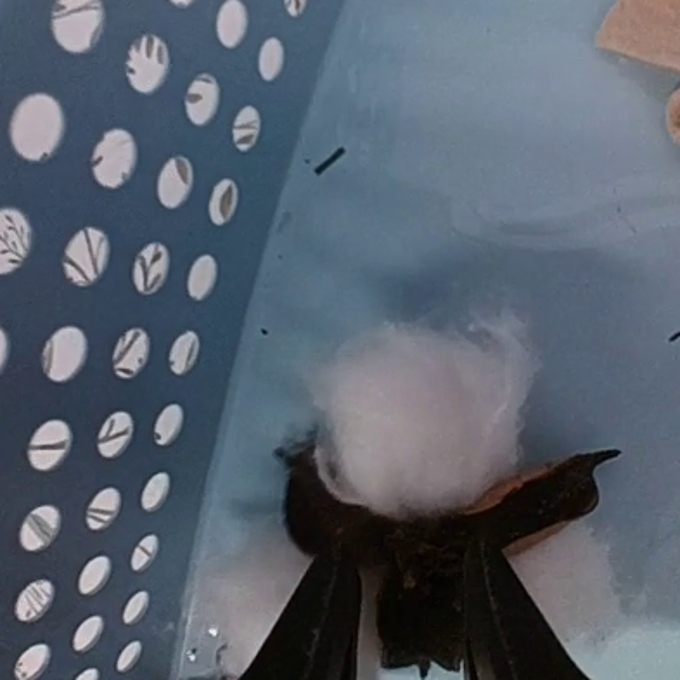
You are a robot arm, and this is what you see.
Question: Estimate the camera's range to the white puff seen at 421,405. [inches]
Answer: Looks like 4.2 in.

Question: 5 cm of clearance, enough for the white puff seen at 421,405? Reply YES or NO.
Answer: YES

